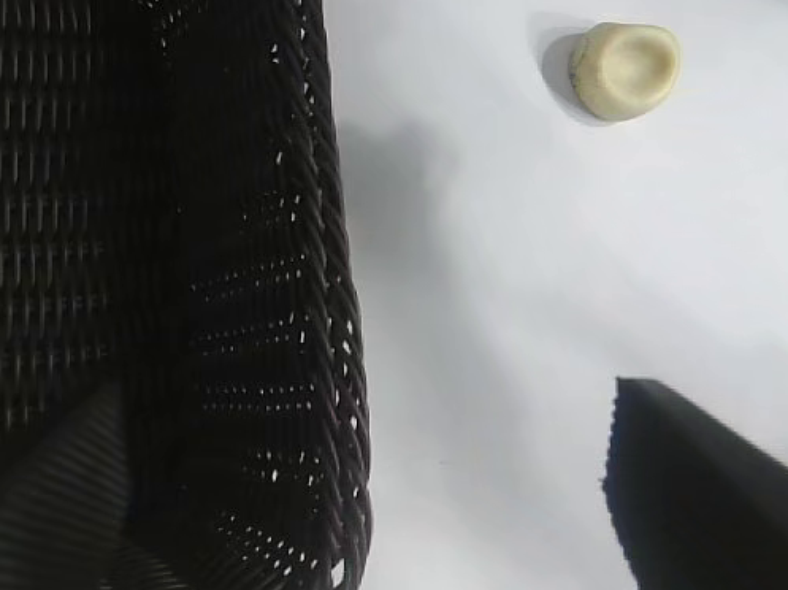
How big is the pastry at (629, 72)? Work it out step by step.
True size ≈ 6.5 cm
Edges: (569, 72), (679, 72)
Apparent size = 679 − 569 = 110 px
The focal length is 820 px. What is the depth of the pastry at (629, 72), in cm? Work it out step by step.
Depth = focal length × true size / apparent size = 820 × 6.5 / 110 = 48.5 cm
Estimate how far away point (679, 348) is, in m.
0.513
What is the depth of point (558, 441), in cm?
45.7
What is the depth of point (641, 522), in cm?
11.3
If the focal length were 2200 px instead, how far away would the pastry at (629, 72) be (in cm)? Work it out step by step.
Depth = focal length × true size / apparent size = 2200 × 6.5 / 110 = 130.0 cm
